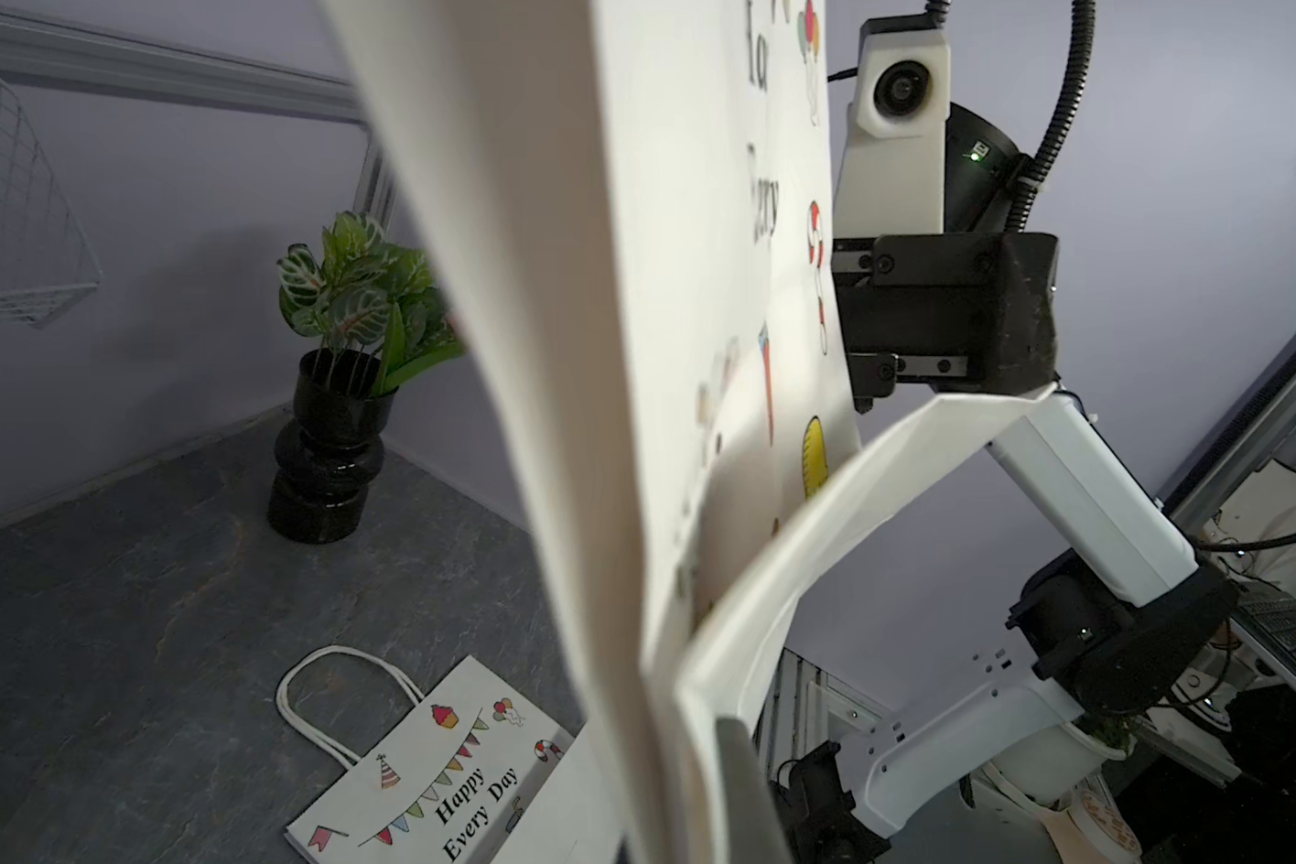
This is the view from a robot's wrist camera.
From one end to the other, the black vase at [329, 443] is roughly 193 millimetres.
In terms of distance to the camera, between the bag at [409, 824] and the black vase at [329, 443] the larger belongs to the black vase.
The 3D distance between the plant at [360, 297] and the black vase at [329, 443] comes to 142 millimetres.
